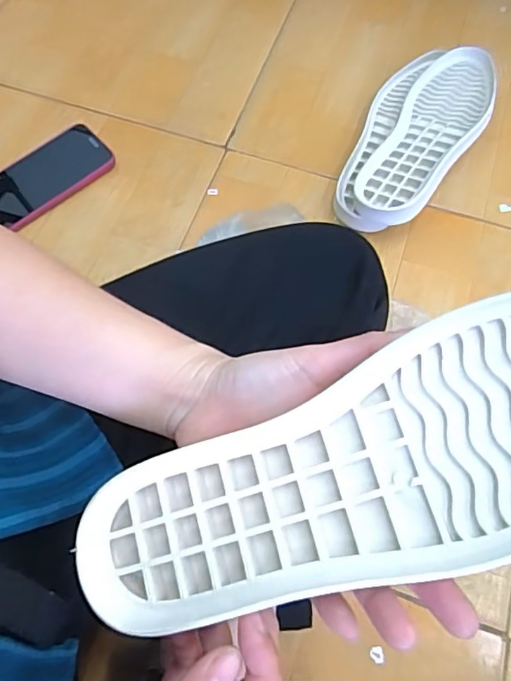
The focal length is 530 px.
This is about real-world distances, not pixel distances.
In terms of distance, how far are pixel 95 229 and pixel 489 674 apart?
22.03 inches

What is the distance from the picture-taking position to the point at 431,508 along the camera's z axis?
0.243 meters

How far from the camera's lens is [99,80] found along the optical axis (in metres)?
0.673

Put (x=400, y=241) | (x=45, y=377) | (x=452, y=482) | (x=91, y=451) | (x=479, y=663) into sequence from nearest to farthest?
(x=452, y=482) < (x=45, y=377) < (x=91, y=451) < (x=479, y=663) < (x=400, y=241)

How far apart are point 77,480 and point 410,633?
0.751 ft

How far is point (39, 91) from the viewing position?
0.668 m

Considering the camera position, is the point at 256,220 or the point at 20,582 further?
the point at 256,220

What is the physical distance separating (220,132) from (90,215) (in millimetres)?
191

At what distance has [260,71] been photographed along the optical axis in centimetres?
67.2

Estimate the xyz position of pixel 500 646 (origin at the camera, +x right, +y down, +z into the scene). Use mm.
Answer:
(200, 248, 465)

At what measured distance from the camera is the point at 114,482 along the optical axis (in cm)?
27.9

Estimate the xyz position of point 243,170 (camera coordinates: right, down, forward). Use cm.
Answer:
(-1.5, -20.7, 62.7)

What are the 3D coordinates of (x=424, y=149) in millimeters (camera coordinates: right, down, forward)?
(193, -219, 590)

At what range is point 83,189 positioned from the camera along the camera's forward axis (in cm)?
61.1

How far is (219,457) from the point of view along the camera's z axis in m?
0.272

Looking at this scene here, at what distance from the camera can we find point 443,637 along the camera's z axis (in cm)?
46.4

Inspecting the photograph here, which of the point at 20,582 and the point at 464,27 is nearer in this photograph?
the point at 20,582

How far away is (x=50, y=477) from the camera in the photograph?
361mm

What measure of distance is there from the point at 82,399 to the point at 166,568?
3.94 inches

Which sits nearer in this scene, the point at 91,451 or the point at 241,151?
the point at 91,451

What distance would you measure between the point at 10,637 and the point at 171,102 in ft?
1.883

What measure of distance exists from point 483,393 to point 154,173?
0.489 m

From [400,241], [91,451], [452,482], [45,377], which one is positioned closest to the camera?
[452,482]
